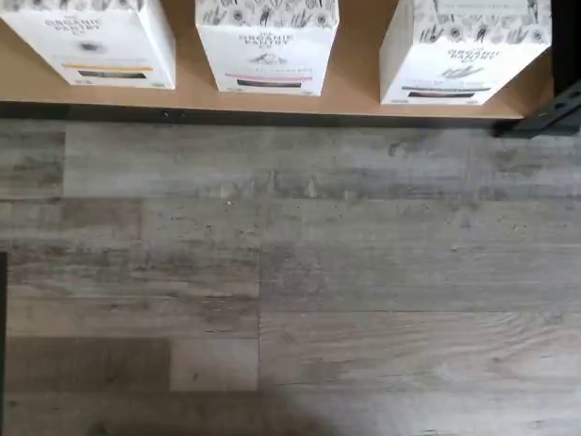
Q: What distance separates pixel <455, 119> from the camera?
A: approx. 68.7 centimetres
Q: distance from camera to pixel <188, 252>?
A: approx. 71.4 centimetres
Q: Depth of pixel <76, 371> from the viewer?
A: approx. 69.5 centimetres
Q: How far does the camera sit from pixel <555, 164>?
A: approx. 74.0 centimetres
